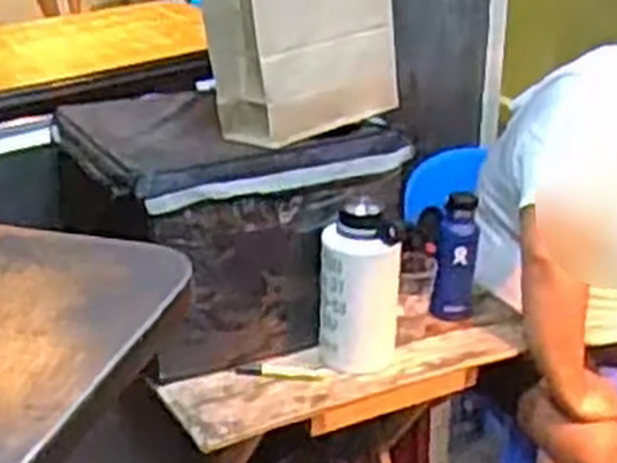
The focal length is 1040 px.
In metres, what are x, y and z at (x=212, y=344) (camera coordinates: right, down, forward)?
(-0.156, 0.183, 1.680)

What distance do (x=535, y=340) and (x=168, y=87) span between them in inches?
31.83

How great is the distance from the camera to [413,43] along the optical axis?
2.28 metres

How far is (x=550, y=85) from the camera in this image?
1965 mm

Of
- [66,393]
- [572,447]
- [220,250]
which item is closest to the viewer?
[66,393]

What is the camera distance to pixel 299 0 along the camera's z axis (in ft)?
5.52

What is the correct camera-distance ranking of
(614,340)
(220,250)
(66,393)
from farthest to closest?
(614,340), (220,250), (66,393)

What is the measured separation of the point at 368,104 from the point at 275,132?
8.11 inches

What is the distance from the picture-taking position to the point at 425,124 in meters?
2.33

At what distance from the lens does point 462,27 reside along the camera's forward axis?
225.8cm

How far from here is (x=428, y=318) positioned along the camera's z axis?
1835mm

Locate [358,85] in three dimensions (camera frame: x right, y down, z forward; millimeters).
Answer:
(83, -244, 1788)

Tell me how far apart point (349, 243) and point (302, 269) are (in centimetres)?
10.8

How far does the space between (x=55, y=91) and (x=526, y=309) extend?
91.3 centimetres

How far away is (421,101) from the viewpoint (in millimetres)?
2296

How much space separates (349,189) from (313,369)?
0.30 m

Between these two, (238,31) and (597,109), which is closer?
(238,31)

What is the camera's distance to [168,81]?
6.498ft

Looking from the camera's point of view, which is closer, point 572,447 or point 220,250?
point 220,250

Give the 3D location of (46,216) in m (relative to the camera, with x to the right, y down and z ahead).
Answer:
(-0.470, -0.027, 1.853)

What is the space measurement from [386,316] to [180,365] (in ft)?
1.13

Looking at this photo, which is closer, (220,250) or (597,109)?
(220,250)

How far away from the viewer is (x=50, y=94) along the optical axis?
1849 millimetres
